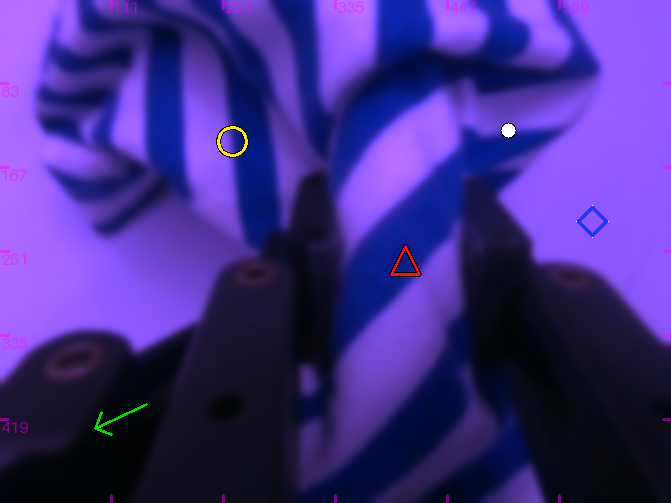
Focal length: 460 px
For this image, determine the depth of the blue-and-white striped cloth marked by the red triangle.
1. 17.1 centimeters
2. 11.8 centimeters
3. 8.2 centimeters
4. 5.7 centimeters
3.
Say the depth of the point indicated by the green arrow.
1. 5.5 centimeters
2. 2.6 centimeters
1.
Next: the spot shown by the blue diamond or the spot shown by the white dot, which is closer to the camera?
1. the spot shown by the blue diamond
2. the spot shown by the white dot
2.
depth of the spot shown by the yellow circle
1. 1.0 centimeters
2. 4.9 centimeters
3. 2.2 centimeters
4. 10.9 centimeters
4.
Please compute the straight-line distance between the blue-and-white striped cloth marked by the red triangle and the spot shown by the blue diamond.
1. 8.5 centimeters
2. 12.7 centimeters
2.
